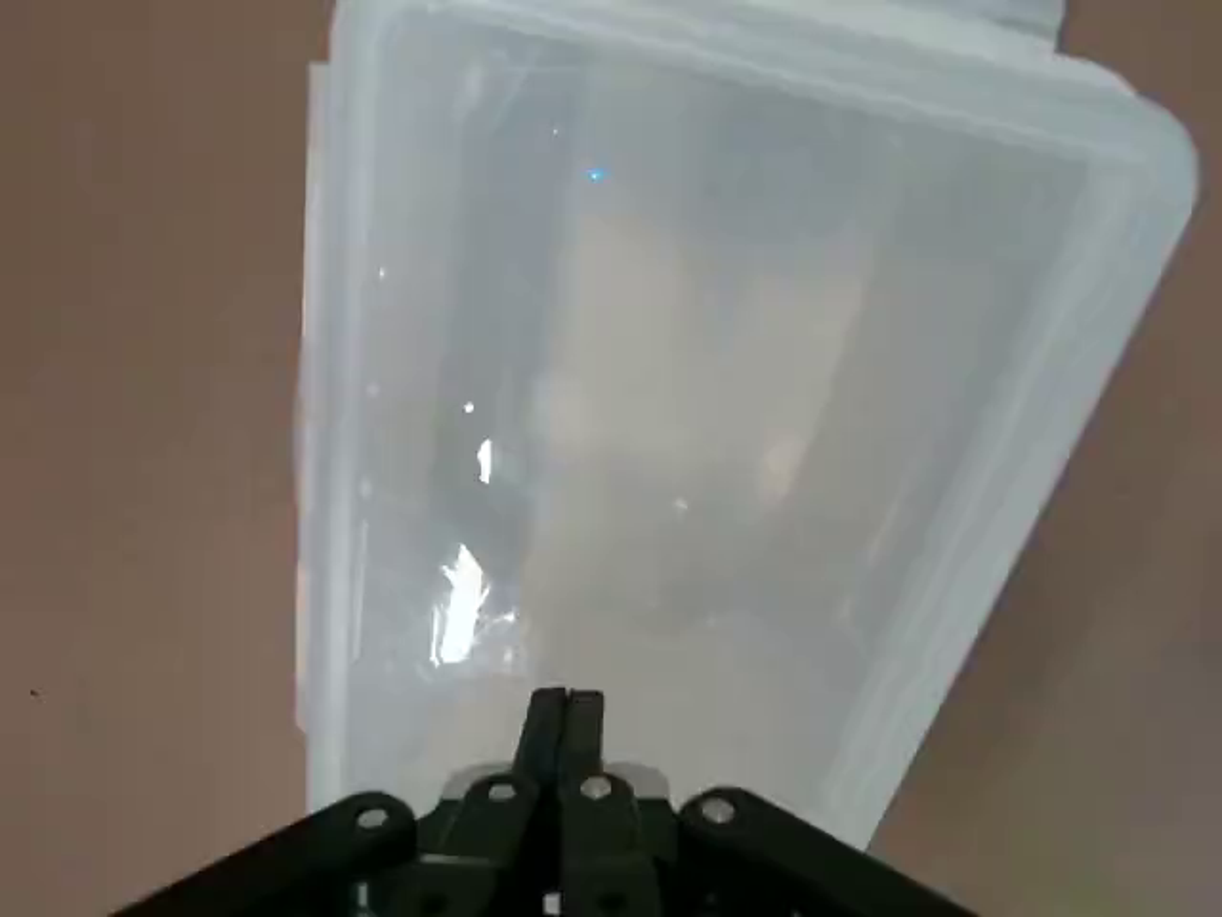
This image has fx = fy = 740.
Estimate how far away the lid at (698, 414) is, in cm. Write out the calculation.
Actual size ≈ 28.8 cm
Edge pixels: (301, 400), (1081, 428)
Size in pixels = √((1081 - 301)² + (428 - 400)²) = 781 px
Distance from the camera = focal length × actual size / size in pixels = 740 × 28.8 / 781 = 27.3 cm
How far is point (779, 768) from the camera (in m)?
0.316
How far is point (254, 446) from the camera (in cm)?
28.9
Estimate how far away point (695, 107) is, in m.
0.222
